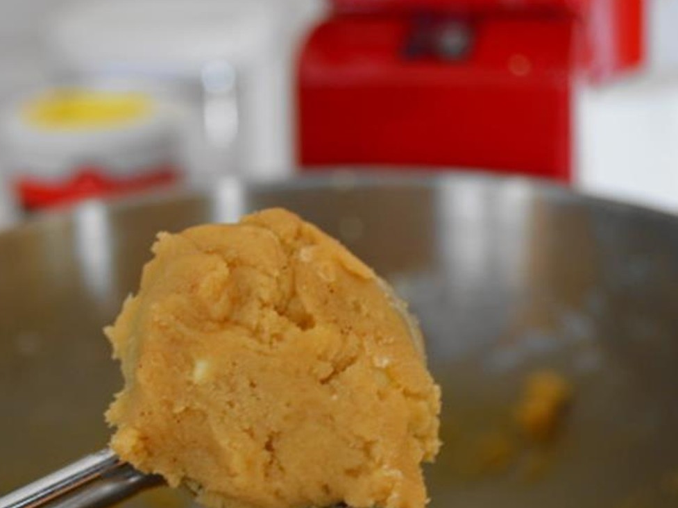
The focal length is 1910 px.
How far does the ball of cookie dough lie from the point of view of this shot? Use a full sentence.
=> The camera sees the ball of cookie dough at a depth of 11.8 in.
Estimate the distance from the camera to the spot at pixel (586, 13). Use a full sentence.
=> The distance between the lens and the spot at pixel (586, 13) is 17.4 in.
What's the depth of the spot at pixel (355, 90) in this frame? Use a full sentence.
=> Relative to the camera, the spot at pixel (355, 90) sits at a depth of 17.5 in.
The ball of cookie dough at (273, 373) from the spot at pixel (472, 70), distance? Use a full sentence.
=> Measured point to point, the ball of cookie dough at (273, 373) and the spot at pixel (472, 70) are 6.2 in apart.
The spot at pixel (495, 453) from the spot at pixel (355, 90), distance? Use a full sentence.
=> The direct distance between the spot at pixel (495, 453) and the spot at pixel (355, 90) works out to 3.6 in.
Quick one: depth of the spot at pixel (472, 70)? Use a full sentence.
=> Along the camera's viewing axis, the spot at pixel (472, 70) is 17.2 in out.
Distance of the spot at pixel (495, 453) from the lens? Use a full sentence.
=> Along the camera's viewing axis, the spot at pixel (495, 453) is 16.4 in out.
